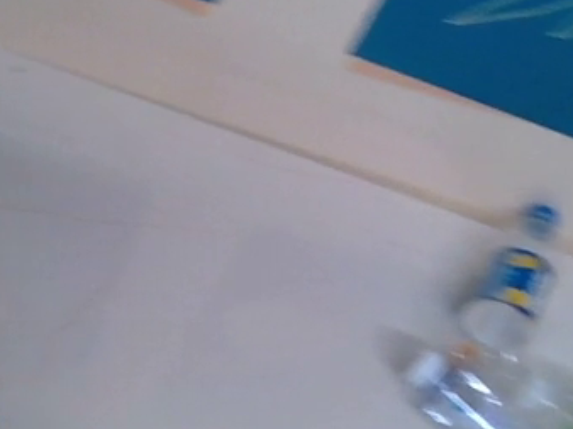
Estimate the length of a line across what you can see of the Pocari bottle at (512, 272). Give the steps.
Actual size: about 5.4 cm
Opposite edges: (493, 261), (548, 293)
Apparent size = sqrt((548 - 493)^2 + (293 - 261)^2) = 64 px
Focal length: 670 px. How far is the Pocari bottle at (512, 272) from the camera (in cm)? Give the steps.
Depth = focal length * actual size / apparent size = 670 * 5.4 / 64 = 56.5 cm
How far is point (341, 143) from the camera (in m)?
0.66
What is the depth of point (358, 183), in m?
0.68
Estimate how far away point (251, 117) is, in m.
0.66
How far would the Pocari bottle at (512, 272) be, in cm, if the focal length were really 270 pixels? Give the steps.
Depth = focal length * actual size / apparent size = 270 * 5.4 / 64 = 22.8 cm
